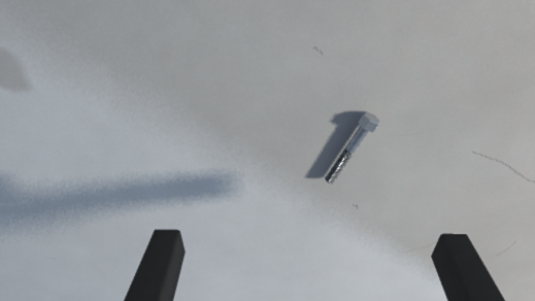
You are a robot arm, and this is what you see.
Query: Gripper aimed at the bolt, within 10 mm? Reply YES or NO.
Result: NO.
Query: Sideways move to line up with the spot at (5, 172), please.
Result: 117 mm to the left.
